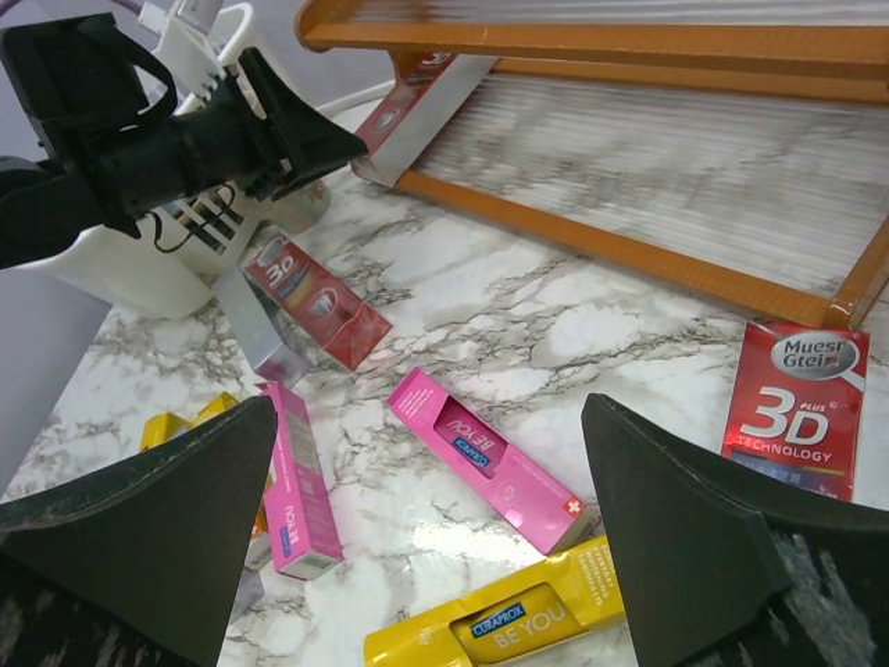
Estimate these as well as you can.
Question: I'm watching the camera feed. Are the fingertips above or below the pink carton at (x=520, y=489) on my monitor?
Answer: above

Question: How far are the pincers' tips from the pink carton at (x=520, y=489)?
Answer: 19.0 cm

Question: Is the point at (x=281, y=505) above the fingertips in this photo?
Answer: no

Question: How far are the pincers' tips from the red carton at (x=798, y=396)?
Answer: 21.7 cm

